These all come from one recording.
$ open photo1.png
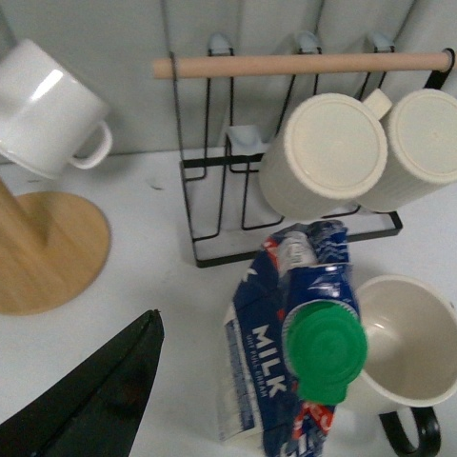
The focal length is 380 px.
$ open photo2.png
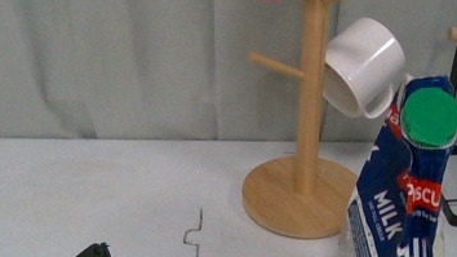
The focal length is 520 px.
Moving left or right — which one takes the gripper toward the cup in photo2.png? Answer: right
